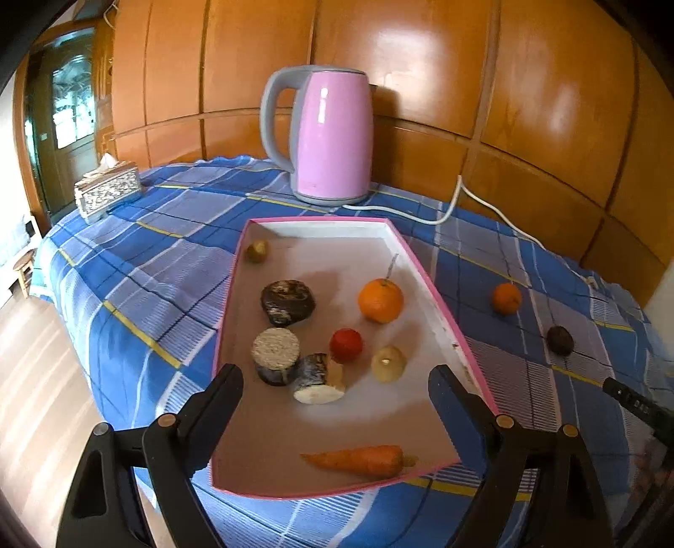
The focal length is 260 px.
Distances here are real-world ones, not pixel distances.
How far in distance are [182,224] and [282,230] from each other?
193 millimetres

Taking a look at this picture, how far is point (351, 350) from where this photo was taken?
0.19 m

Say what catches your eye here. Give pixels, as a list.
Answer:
- pink-rimmed tray (426, 270)

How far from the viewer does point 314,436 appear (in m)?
0.16

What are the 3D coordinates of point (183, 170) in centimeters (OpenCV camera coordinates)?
(-44.7, -36.4, 61.0)

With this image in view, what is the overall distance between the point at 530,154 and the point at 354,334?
0.54 meters

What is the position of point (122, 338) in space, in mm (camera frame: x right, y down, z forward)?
(-216, 45, 196)

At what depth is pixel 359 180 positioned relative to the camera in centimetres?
41.5

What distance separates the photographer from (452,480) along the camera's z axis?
0.442ft

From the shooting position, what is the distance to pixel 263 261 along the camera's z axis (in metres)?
0.29

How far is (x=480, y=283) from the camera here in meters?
0.31

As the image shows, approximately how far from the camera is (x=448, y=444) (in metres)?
0.15

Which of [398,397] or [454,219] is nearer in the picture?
[398,397]

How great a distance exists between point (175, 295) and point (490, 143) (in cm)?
61.0

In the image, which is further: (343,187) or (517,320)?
(343,187)

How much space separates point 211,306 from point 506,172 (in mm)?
593

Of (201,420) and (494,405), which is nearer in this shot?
(201,420)

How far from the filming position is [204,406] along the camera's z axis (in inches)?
2.94
